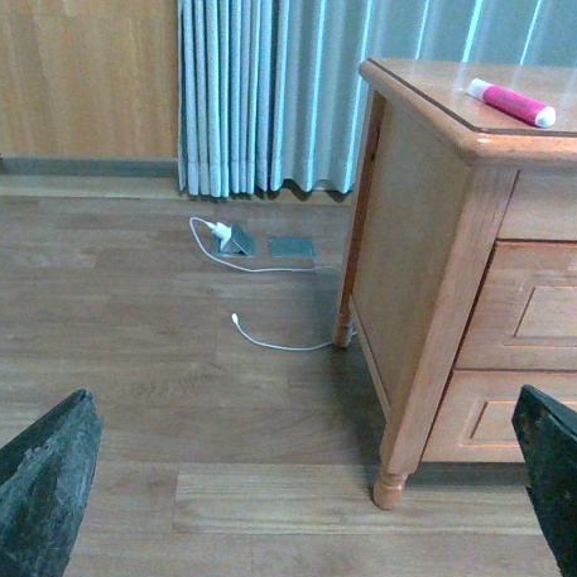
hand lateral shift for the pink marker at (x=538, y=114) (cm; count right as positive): 21.7
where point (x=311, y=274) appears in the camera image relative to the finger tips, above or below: above
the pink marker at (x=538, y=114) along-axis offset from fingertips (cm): 33.6
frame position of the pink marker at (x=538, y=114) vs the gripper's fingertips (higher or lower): higher
